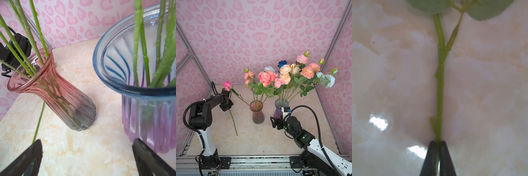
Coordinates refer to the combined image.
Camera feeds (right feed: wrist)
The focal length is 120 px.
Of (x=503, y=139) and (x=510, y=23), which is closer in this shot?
(x=510, y=23)

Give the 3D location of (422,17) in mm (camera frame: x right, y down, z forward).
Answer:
(-12, -46, 78)

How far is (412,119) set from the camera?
0.094 metres

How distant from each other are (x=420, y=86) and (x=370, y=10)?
60 mm

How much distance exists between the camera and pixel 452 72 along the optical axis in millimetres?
88

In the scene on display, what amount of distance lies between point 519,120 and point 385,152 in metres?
0.116

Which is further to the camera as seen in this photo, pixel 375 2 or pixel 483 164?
pixel 483 164

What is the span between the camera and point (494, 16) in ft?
0.262

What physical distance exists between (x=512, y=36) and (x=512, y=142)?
0.083 m

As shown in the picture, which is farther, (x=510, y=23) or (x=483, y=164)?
(x=483, y=164)

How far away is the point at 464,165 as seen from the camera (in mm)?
107

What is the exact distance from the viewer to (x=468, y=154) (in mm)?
105

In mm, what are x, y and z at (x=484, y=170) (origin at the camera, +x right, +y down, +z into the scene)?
(40, 70, 110)

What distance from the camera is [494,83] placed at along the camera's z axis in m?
0.092

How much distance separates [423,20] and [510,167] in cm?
13.9

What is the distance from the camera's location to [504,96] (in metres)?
0.095

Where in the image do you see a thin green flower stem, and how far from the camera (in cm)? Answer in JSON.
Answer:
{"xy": [440, 89], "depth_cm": 8.9}

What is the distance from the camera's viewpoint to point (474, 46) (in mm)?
85
